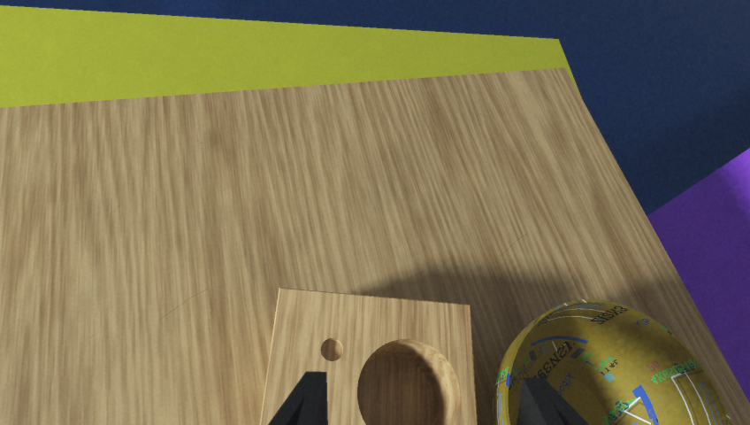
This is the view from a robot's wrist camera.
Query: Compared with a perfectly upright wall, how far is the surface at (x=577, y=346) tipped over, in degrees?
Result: 39
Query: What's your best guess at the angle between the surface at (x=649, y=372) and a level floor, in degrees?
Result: 66
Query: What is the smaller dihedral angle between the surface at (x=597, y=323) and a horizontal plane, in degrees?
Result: 72
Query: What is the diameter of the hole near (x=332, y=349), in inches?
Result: 0.3
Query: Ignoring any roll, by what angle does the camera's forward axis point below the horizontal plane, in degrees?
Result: 61
